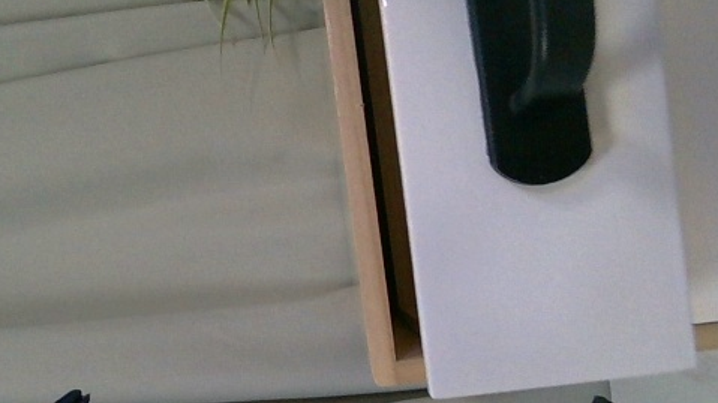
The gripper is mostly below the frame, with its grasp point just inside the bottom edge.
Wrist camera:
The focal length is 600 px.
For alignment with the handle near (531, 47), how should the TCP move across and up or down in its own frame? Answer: 0.055 m right and 0.046 m up
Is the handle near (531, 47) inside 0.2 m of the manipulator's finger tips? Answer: yes
